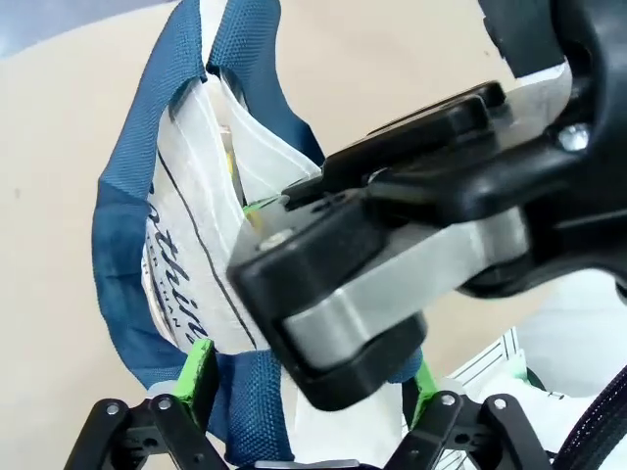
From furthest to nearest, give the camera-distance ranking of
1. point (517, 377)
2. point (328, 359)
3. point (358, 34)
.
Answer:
point (517, 377) → point (358, 34) → point (328, 359)

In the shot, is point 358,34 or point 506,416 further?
point 358,34

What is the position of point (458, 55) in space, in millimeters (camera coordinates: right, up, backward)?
(267, 330, -526)

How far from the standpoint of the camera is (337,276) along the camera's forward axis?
68mm

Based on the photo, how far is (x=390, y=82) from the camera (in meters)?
0.465

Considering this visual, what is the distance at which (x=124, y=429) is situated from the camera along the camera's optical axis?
0.087 metres

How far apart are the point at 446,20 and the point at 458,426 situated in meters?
0.676

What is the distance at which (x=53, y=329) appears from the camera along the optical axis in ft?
0.943

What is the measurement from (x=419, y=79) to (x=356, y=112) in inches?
5.71

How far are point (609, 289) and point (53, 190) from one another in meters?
1.290

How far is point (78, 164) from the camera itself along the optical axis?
317 mm

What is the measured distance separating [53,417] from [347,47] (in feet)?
1.917

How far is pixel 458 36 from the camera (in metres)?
0.535

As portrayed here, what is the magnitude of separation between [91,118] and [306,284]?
0.380 meters

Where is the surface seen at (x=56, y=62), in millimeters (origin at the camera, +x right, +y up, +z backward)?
(-300, 217, -312)

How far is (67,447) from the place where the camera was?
27.1cm

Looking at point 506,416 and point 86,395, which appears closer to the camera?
point 506,416

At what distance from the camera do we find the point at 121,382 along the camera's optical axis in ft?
1.010

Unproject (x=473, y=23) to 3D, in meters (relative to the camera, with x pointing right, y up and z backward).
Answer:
(0.338, 0.441, -0.565)

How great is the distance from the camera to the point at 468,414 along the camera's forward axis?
9.3 cm

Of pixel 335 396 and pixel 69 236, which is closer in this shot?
pixel 335 396

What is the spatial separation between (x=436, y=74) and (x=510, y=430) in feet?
1.808

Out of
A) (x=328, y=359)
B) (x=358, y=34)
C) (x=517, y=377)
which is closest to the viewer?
(x=328, y=359)
